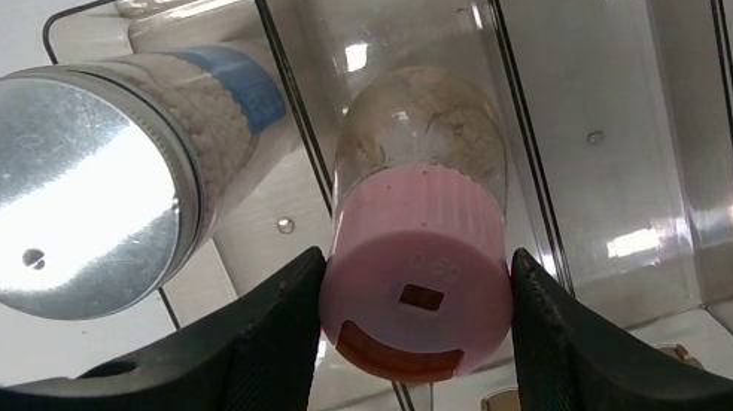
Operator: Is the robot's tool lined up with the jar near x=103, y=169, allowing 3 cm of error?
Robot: No
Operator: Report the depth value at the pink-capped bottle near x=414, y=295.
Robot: The z-distance from the camera to the pink-capped bottle is 13.4 cm.
